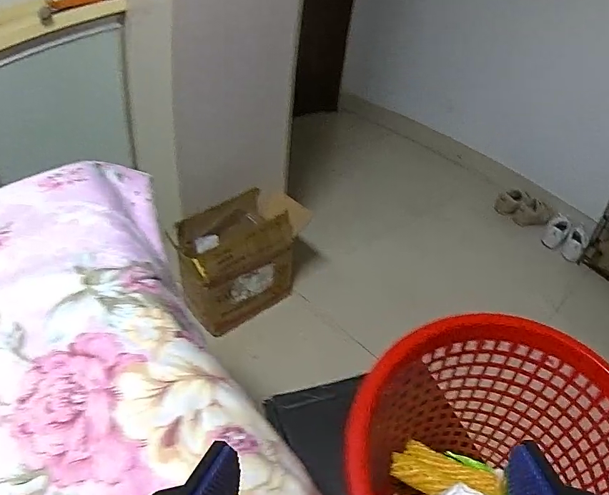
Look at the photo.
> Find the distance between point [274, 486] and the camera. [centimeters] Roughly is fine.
16 cm
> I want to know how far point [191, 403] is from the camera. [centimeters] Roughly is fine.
19 cm
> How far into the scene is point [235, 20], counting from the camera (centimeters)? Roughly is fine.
84 cm
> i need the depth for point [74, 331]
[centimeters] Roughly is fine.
21 cm
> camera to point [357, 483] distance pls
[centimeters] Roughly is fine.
17 cm
